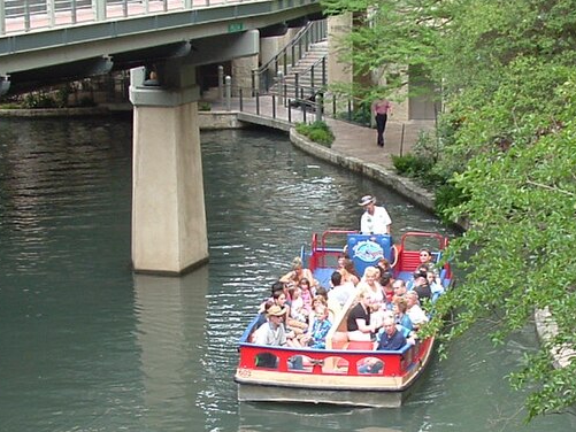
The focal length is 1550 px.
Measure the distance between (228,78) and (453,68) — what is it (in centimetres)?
3455

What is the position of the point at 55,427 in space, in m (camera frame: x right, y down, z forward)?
(-3.19, 2.91, 21.22)

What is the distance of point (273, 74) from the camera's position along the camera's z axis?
6684cm

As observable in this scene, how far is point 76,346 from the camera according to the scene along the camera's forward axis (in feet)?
84.9

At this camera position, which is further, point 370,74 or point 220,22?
point 370,74

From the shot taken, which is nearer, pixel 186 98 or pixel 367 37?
pixel 186 98

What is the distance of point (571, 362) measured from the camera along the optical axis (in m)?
11.3

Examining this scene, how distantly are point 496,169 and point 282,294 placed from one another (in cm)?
934

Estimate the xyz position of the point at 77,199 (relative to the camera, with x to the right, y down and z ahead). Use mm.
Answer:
(-5520, -426, 41003)

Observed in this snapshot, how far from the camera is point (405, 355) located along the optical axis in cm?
2184

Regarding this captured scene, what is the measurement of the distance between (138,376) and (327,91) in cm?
3328

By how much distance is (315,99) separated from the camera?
196 ft

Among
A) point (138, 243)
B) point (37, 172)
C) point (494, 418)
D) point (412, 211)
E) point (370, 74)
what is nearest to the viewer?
point (494, 418)

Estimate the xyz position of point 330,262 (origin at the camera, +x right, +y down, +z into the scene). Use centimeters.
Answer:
(79, 86, 2859)

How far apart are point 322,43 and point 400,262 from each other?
158 ft

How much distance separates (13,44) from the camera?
2462 centimetres

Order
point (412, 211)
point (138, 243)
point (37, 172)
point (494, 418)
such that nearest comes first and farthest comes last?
1. point (494, 418)
2. point (138, 243)
3. point (412, 211)
4. point (37, 172)

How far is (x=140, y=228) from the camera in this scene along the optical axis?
31824 mm

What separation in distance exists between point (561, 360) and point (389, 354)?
2588 millimetres

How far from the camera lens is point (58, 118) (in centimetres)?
6079

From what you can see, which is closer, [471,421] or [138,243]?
[471,421]

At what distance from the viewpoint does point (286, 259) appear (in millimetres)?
33194

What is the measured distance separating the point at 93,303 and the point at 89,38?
528 cm
